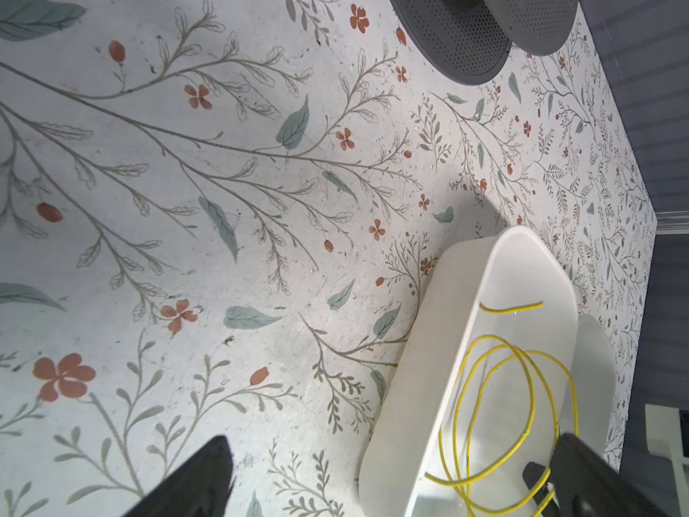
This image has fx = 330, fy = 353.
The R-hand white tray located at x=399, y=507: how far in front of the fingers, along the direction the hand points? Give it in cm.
4.7 centimeters

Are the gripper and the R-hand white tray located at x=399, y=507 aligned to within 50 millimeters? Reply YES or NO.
NO

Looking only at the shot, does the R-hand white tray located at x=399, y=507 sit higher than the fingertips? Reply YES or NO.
NO

